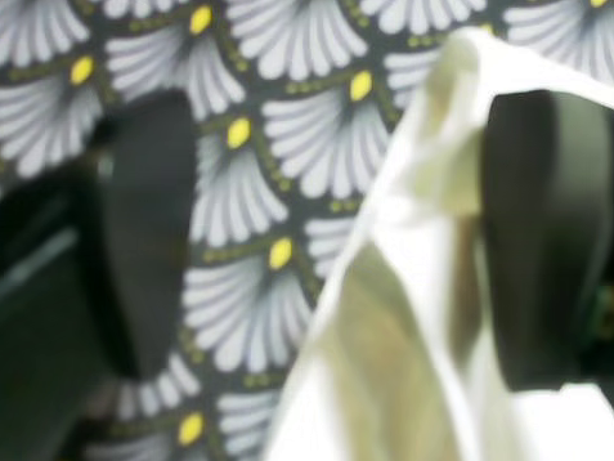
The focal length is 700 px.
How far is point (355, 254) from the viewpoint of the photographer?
14.7cm

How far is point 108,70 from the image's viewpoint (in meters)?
0.155

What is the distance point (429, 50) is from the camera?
5.88 inches

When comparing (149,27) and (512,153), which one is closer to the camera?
(512,153)

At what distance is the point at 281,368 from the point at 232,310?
16 millimetres

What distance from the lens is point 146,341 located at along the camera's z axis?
0.095 m

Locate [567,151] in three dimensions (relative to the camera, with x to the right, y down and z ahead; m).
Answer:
(0.032, -0.010, 0.084)

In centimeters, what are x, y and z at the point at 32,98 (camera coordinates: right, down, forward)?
(-6.0, -2.9, 15.7)

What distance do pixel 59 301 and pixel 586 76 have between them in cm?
11.6

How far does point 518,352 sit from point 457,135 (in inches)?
2.42

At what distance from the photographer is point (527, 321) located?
9.0cm

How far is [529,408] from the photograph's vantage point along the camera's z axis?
12.0 cm

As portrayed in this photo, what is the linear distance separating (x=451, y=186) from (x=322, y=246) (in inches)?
1.18

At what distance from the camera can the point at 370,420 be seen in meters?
0.141

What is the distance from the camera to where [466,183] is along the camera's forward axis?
0.139 m

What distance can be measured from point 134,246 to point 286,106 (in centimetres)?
6.9

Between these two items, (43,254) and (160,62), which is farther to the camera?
(160,62)

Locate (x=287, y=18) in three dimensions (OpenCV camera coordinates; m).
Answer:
(-0.004, -0.047, 0.152)

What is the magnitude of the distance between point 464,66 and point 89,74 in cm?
8.2

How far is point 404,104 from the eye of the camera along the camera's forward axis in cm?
14.9
